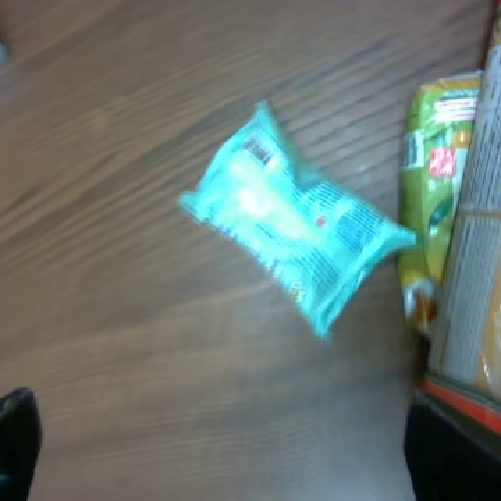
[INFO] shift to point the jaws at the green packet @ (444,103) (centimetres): right by 11.4, then up by 4.3
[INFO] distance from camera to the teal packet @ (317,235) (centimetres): 25.7
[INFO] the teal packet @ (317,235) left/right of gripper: right
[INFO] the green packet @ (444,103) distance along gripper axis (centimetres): 16.8
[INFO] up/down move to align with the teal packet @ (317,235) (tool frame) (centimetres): down by 2.9
